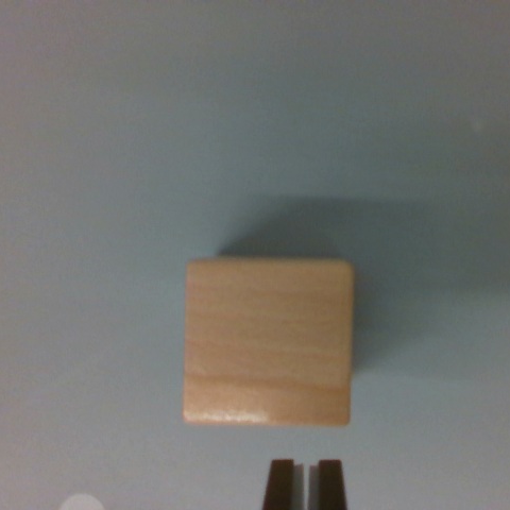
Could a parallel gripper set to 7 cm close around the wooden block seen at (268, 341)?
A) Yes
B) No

A) Yes

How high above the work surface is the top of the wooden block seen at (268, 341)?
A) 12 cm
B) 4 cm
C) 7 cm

B) 4 cm

